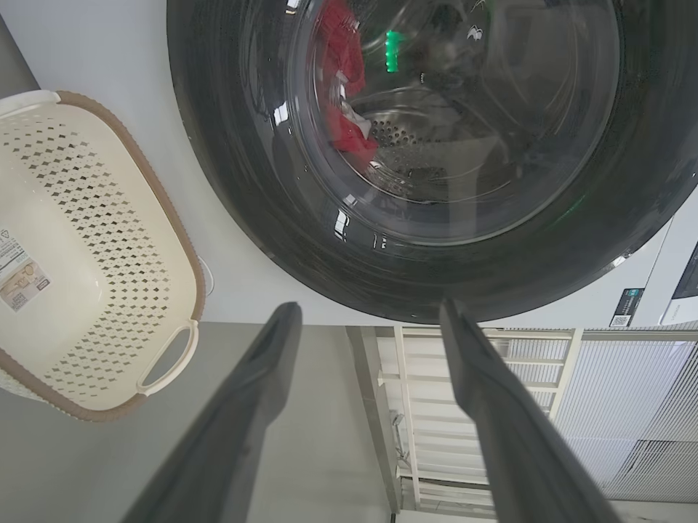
Prompt: please estimate depth for point x=494, y=74
Roughly is fine. Use a full sentence.
Response: Relative to the camera, point x=494, y=74 sits at a depth of 343 millimetres.

Prompt: Say the depth of point x=652, y=61. Roughly is fine. Use a full sentence.
Response: The image puts point x=652, y=61 at a depth of 255 millimetres.

Prompt: whether point x=582, y=343 is farther from the viewer than point x=31, y=293
(Y/N)
Response: Y

